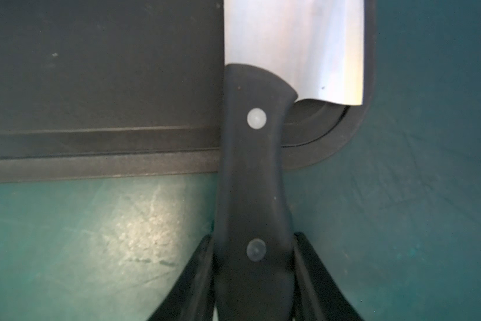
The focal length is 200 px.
| wrist cam up-down from the tool axis to the knife at (252, 163) | Up 4cm |
| wrist cam up-down from the tool axis to the cutting board at (88, 60) | Up 8cm |
| the cutting board at (88, 60) L-R distance from jaws | Left 7cm |
